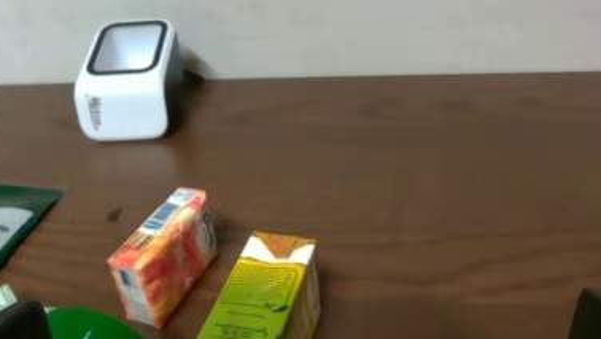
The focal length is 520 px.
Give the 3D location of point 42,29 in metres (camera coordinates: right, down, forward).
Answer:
(-0.311, -0.169, 0.614)

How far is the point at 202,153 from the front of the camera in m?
0.482

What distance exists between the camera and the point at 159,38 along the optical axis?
0.521 m

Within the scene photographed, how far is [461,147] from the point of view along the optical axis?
458mm

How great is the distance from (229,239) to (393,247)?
0.382 feet

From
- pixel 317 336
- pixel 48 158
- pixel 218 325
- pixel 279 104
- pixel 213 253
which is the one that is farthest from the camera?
pixel 279 104

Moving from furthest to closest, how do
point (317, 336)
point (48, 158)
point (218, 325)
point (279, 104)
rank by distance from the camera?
1. point (279, 104)
2. point (48, 158)
3. point (317, 336)
4. point (218, 325)

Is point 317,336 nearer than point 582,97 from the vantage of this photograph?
Yes

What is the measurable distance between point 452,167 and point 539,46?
231 mm

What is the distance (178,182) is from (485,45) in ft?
1.201

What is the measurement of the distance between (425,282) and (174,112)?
12.25 inches

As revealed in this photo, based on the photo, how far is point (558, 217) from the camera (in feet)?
1.213

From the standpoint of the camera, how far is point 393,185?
416 millimetres

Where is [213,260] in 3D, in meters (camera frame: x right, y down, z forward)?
(-0.060, 0.062, 0.358)

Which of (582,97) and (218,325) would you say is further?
(582,97)

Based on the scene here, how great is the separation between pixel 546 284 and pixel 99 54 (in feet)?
1.446

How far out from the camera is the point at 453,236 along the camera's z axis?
36.1 cm

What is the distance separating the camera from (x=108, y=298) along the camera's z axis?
334mm

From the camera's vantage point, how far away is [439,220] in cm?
37.6

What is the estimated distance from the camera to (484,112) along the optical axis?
510 mm

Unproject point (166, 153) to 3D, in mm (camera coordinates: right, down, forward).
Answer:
(-127, -15, 486)

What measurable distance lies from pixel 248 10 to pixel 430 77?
0.721 feet

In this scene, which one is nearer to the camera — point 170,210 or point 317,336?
point 317,336
